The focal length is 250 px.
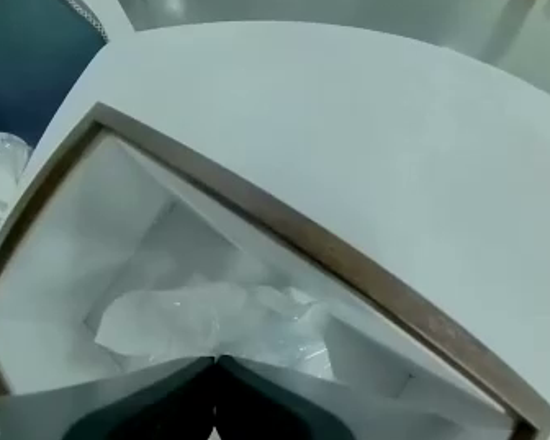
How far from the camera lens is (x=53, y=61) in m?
0.361

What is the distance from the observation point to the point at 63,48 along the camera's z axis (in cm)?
35.5

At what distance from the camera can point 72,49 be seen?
36.8cm

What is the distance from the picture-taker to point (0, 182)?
469 mm

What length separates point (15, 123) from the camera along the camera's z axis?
0.396 m

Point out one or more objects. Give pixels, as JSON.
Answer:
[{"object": "crumpled clear plastic bag", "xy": [220, 318]}, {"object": "open white box", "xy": [351, 269]}]

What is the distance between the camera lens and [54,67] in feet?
1.216
